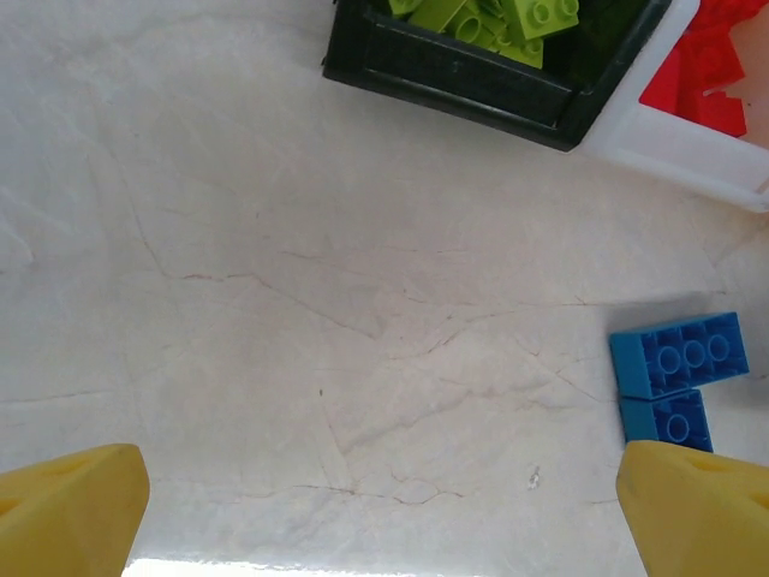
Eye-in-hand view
1. Was the camera aimed too far left to have the white bin at [685, 144] centred?
yes
2. Suppose the white bin at [685, 144] gets bumped leftward in the photo. Does that move it toward the centre?
yes
